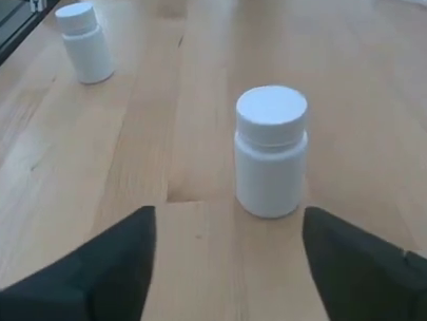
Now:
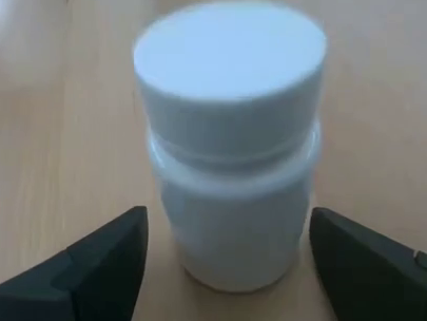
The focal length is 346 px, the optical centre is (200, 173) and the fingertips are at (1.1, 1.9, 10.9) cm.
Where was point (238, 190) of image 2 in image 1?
[269, 157]
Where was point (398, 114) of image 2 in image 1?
[369, 141]
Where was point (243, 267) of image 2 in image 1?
[264, 201]
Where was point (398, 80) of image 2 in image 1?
[377, 121]
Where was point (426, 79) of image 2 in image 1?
[395, 123]
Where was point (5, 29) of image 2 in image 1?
[139, 61]
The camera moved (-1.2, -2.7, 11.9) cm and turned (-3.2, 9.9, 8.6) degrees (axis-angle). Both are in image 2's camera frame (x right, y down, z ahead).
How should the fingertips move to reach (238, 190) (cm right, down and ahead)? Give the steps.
In image 1: (269, 157)
Lens distortion: small
With the camera's turn undone = (269, 157) rotated by (3.2, -9.9, -8.6) degrees = (204, 132)
Parallax in y = 132 - 190 = -58 px
Pixels from centre = 132 - 173 = -41 px
Depth = (focal length * move down - pixels from centre * move ahead) / parallax = (346 * (-2.7) - (-41) * 11.9) / (-58) = (-934.2 - (-487.9)) / (-58) = -446.3 / (-58) = 7.7 cm
Right of the camera = (x - centre x) * depth / focal length = (238 - 200) * 7.7 / 346 = 0.8 cm
Down from the camera = (y - centre y) * depth / focal length = (190 - 173) * 7.7 / 346 = 0.4 cm
From the fingertips = (right, down, depth) - fingertips = (0.8, 0.4, 7.7) - (1.1, 1.9, 10.9) = (-0.3, -1.5, -3.2) cm
If I closed now, would that point be between the fingertips? no
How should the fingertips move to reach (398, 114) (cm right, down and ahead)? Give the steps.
In image 1: (369, 141)
Lens distortion: small
With the camera's turn undone = (369, 141) rotated by (3.2, -9.9, -8.6) degrees = (294, 105)
Parallax in x = 294 - 398 = -104 px
Pixels from centre = 294 - 200 = 94 px
Depth = (focal length * move right - pixels from centre * move ahead) / parallax = (346 * (-1.2) - 94 * 11.9) / (-104) = (-415.2 - 1118.6) / (-104) = -1533.8 / (-104) = 14.7 cm
Right of the camera = (x - centre x) * depth / focal length = (398 - 200) * 14.7 / 346 = 8.4 cm
Down from the camera = (y - centre y) * depth / focal length = (114 - 173) * 14.7 / 346 = -2.5 cm
From the fingertips = (right, down, depth) - fingertips = (8.4, -2.5, 14.7) - (1.1, 1.9, 10.9) = (7.3, -4.4, 3.8) cm
If I closed now, would that point be between the fingertips? no
